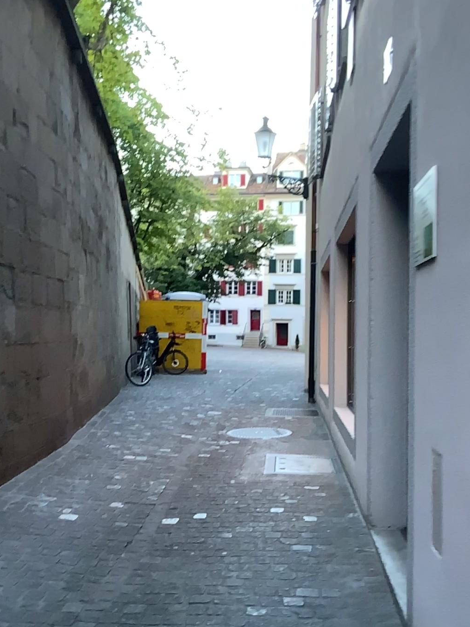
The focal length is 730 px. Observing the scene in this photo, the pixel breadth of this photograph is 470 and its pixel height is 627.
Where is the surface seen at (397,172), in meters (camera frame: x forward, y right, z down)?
(3.72, 0.82, -0.71)

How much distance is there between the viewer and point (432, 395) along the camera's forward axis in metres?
2.34

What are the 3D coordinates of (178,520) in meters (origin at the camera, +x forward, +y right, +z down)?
(4.43, -0.34, 1.25)

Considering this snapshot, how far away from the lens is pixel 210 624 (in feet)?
9.82

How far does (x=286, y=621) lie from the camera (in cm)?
302

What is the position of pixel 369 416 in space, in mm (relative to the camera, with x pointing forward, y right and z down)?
(4518, 826, 628)

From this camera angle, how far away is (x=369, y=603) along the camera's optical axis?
10.4ft

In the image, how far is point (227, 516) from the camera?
177 inches

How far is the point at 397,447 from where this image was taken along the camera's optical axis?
413 cm

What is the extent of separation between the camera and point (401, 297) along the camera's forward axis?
3993 millimetres

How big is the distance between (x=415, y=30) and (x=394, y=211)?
145cm

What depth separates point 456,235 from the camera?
2053 mm

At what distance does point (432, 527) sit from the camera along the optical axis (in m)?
2.32
